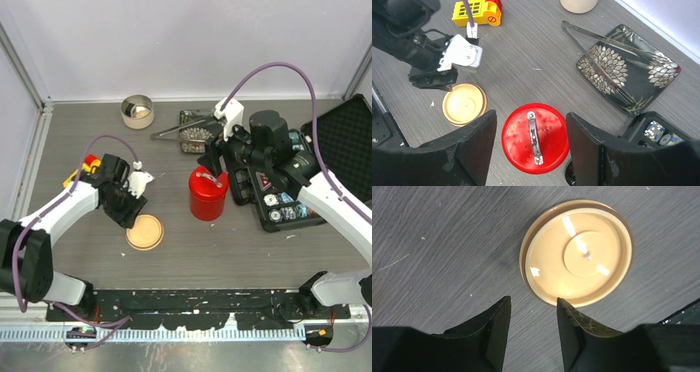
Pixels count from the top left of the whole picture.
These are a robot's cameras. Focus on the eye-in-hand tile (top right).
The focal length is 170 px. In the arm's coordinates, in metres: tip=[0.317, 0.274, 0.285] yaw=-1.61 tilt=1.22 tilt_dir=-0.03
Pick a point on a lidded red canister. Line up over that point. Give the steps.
Lidded red canister: at (535, 138)
Where the gripper would land: (533, 129)
Offset right in the image ≈ 0.003 m
Offset up in the image ≈ -0.011 m
Image right, in the arm's axes = (cos(yaw), sin(yaw)) = (cos(-1.61), sin(-1.61)) = (-0.039, -0.999)
Image up, in the arm's axes = (-sin(yaw), cos(yaw)) = (0.999, -0.039)
Move = offset right × image right + offset up × image up = 0.003 × (-0.039, -0.999) + (-0.011) × (0.999, -0.039) = (-0.011, -0.003) m
Target = tip + move = (0.317, 0.274) + (-0.011, -0.003) = (0.306, 0.271) m
Distance to move = √((-0.011)² + (-0.003)²) = 0.011 m
Lined up before moving (within 0.02 m)? 0.011 < 0.02, so yes
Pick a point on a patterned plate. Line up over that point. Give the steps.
Patterned plate: at (642, 93)
Where the gripper would land: (533, 129)
Offset right in the image ≈ 0.263 m
Offset up in the image ≈ 0.108 m
Image right, in the arm's axes = (cos(yaw), sin(yaw)) = (cos(-1.61), sin(-1.61)) = (-0.039, -0.999)
Image up, in the arm's axes = (-sin(yaw), cos(yaw)) = (0.999, -0.039)
Move = offset right × image right + offset up × image up = 0.263 × (-0.039, -0.999) + 0.108 × (0.999, -0.039) = (0.098, -0.267) m
Target = tip + move = (0.317, 0.274) + (0.098, -0.267) = (0.415, 0.007) m
Distance to move = √(0.098² + (-0.267)²) = 0.284 m
Lined up before moving (within 0.02 m)? 0.284 ≥ 0.02, so no
